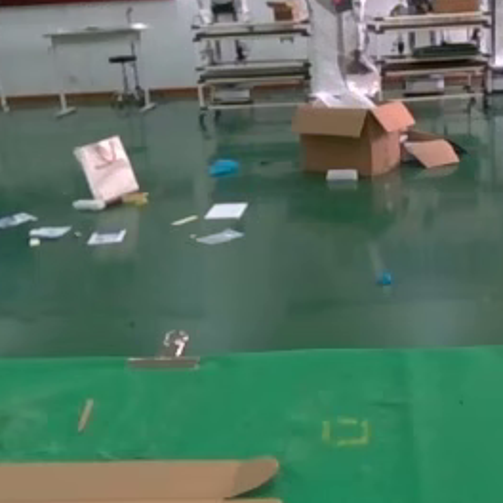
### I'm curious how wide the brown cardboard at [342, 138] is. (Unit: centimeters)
Measured across, the brown cardboard at [342, 138] comes to 34.8 cm.

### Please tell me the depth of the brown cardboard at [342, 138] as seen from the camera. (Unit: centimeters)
In this image, the depth of the brown cardboard at [342, 138] is roughly 439.0 cm.

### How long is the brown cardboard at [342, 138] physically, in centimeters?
At its longest, the brown cardboard at [342, 138] measures roughly 58.2 cm.

